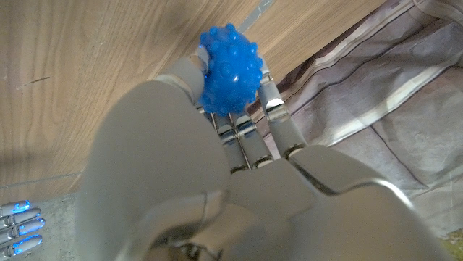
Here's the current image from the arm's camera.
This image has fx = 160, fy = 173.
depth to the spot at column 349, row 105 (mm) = 388
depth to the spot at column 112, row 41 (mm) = 186
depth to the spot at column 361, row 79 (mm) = 389
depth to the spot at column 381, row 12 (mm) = 357
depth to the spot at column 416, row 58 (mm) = 325
